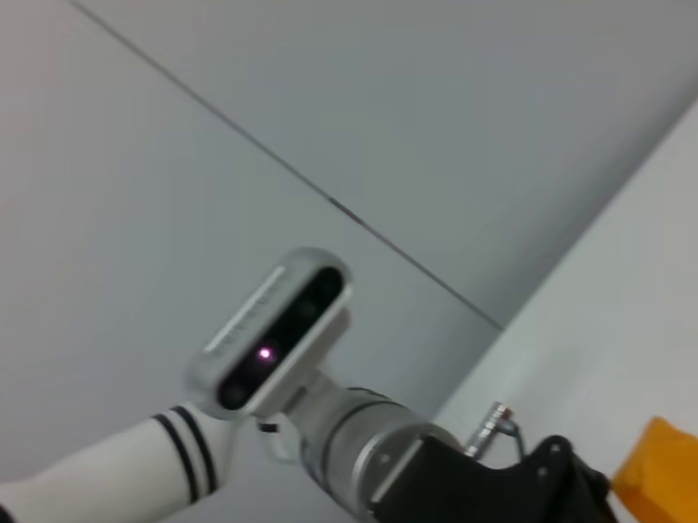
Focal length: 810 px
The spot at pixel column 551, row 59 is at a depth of 79.6 cm.
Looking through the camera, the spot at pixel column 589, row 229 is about 78.8 cm away.
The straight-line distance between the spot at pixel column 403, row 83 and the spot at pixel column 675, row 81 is 28.1 cm.
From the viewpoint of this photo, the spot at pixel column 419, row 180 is 81.5 cm away.
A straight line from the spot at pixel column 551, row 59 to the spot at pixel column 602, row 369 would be 32.5 cm long.
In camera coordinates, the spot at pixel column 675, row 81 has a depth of 81.8 cm.
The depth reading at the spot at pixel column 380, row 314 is 85.1 cm.
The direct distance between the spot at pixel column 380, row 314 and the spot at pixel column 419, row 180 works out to 14.7 cm.
